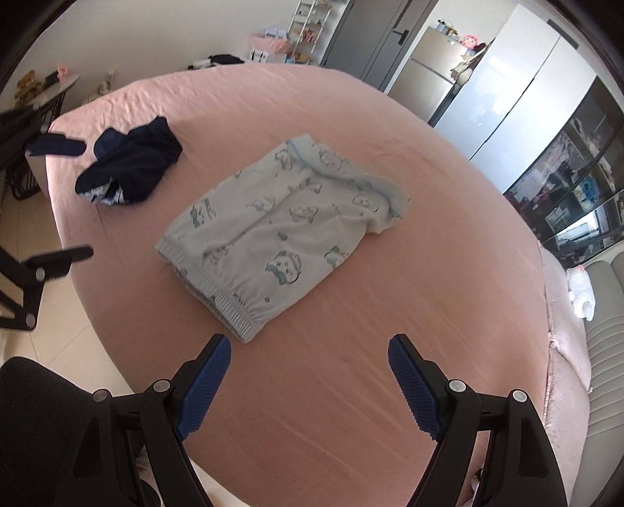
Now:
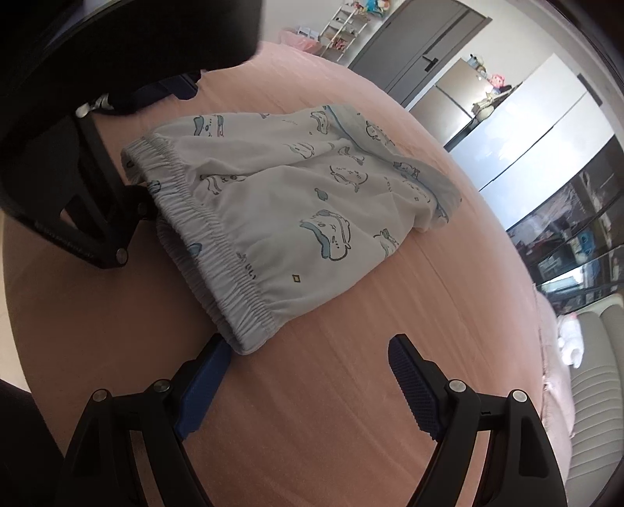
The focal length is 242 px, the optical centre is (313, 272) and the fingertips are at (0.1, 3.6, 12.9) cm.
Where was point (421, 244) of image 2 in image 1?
[379, 242]
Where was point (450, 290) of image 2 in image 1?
[409, 276]
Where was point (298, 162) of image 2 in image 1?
[263, 216]
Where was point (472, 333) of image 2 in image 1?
[434, 306]
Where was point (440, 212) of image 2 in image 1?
[392, 214]
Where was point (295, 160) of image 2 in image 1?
[261, 216]
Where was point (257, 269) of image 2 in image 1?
[245, 300]
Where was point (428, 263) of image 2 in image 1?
[384, 259]
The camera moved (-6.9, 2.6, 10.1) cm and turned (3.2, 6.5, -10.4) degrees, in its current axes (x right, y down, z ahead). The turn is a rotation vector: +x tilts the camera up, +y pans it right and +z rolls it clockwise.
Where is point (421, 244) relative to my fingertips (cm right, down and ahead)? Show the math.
Match in image 1: (379, 242)
Lens distortion: too large to triangulate
Estimated depth ≈ 28.4 cm
Right of the camera ≈ 13.7 cm
Down from the camera ≈ -3.6 cm
Offset = (right, down, depth) − fingertips = (13.7, -3.6, 28.4) − (0.1, 3.6, 12.9) = (13.6, -7.2, 15.5) cm
Is that point where the fingertips would close? no
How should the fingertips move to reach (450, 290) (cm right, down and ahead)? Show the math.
Match in image 1: (409, 276)
Lens distortion: too large to triangulate
Estimated depth ≈ 27.2 cm
Right of the camera ≈ 17.4 cm
Down from the camera ≈ 2.3 cm
Offset = (right, down, depth) − fingertips = (17.4, 2.3, 27.2) − (0.1, 3.6, 12.9) = (17.3, -1.3, 14.3) cm
Is that point where the fingertips would close? no
